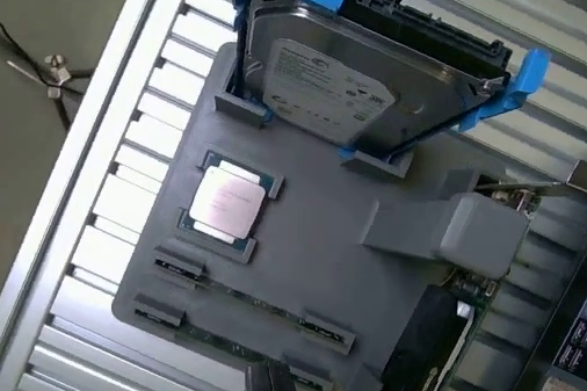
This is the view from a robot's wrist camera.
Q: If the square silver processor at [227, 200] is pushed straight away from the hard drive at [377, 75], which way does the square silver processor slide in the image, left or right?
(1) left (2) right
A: (1)
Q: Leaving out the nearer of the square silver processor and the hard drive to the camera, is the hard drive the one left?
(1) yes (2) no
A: (2)
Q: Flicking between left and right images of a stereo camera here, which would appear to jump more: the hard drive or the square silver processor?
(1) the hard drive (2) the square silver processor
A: (1)
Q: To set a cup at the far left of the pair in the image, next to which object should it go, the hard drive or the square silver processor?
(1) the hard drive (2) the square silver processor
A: (2)
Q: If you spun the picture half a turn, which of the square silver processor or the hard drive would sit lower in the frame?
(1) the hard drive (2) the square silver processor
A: (1)
